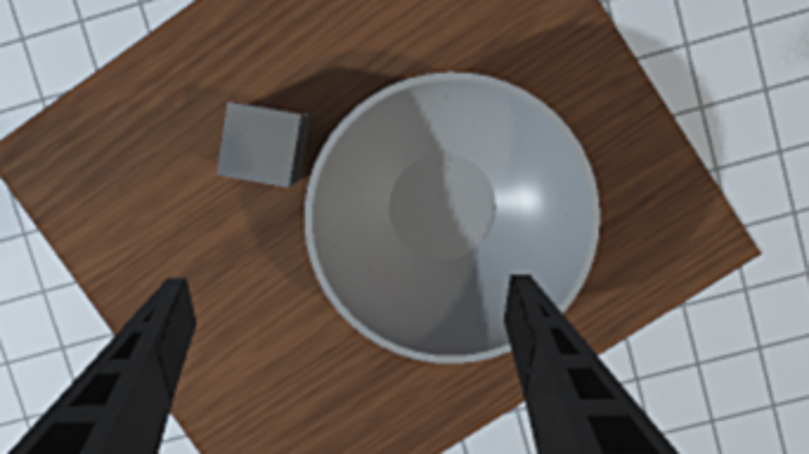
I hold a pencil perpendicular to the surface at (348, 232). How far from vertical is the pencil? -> 43°
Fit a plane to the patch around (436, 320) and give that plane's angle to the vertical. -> 39°
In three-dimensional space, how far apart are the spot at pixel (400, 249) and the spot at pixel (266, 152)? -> 8.3cm
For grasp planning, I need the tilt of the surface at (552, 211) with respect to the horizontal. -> 47°
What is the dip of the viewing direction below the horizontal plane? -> 80°
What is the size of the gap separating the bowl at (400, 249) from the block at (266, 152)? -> 1.1cm
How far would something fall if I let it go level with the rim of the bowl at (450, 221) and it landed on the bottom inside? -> 4.1cm
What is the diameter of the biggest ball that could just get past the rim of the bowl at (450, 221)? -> 11.9cm
